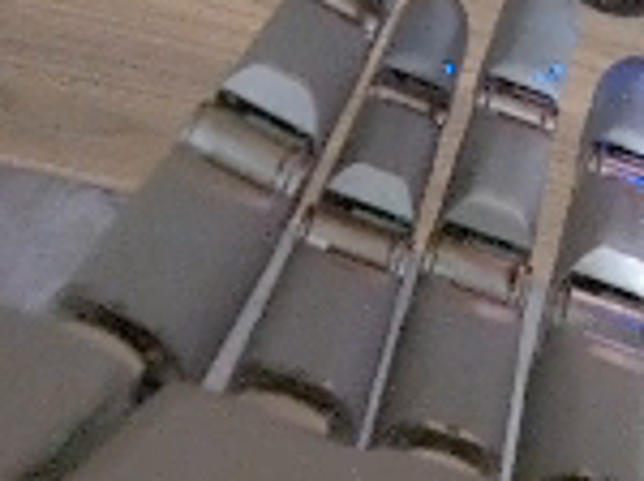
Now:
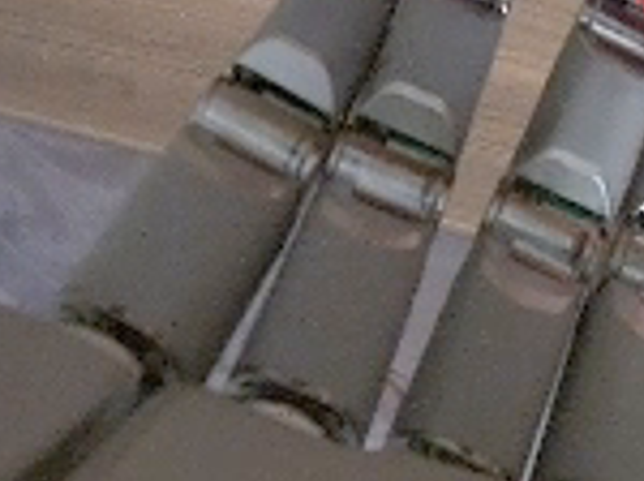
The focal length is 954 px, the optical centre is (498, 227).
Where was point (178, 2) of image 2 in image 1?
[76, 2]
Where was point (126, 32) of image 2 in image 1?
[14, 36]
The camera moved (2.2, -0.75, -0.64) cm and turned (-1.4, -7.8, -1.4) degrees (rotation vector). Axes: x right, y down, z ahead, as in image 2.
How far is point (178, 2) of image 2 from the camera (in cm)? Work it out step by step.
Match in image 1: (76, 2)
Lens distortion: small, but non-square pixels can throw off triangulation
Depth ≈ 39.9 cm
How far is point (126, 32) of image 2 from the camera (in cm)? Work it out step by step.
Match in image 1: (14, 36)
Lens distortion: small, but non-square pixels can throw off triangulation
Depth ≈ 44.0 cm
